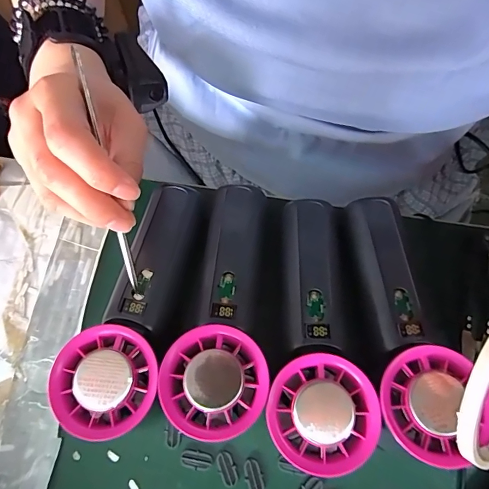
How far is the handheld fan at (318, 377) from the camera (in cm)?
24.4
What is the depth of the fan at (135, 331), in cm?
24.9
